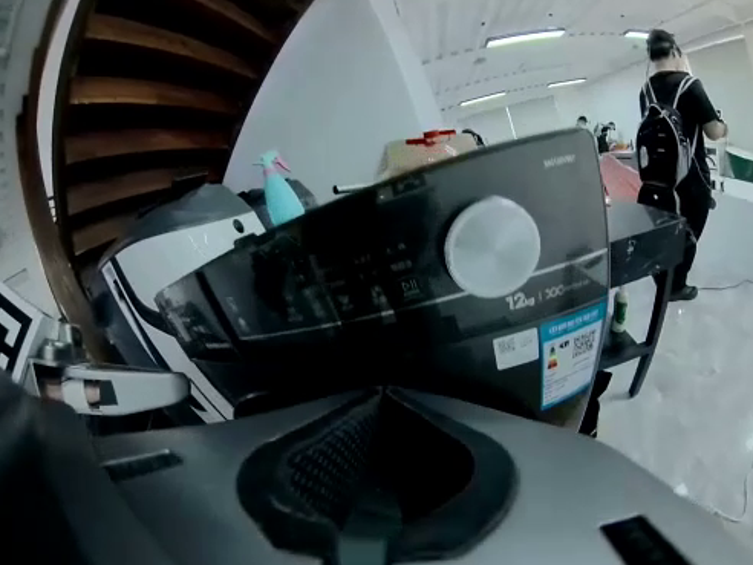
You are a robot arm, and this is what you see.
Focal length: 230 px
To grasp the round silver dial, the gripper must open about 64mm.
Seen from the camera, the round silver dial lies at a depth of 138mm.
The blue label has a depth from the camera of 174mm.
